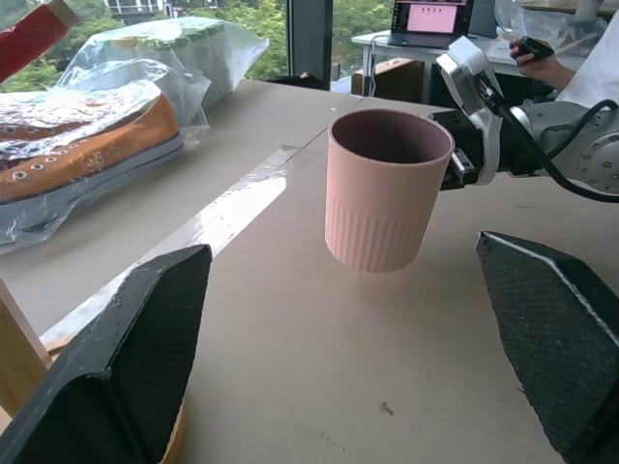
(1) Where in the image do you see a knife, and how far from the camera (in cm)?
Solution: I can't answer that: there isn't a knife in the photo.
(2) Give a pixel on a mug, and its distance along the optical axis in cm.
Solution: column 372, row 188, 24.2 centimeters
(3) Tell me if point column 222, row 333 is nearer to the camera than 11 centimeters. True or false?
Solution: false
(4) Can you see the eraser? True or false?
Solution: false
